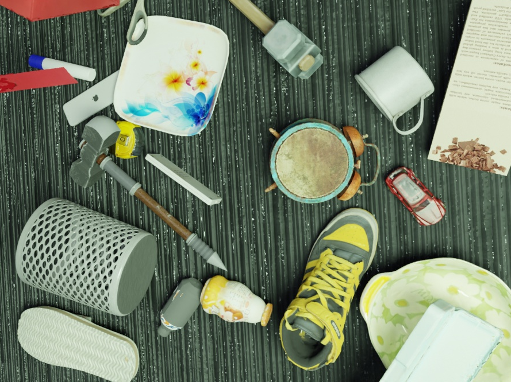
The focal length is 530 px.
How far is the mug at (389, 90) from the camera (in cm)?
70.9
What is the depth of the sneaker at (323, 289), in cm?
74.0
